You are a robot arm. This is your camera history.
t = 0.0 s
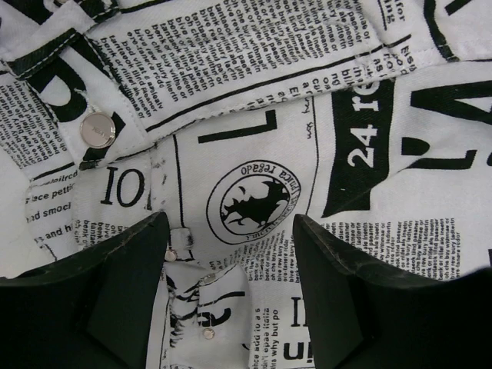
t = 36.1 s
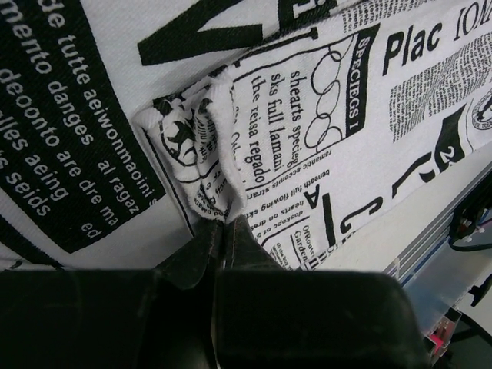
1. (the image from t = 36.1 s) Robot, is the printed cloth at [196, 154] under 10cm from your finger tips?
yes
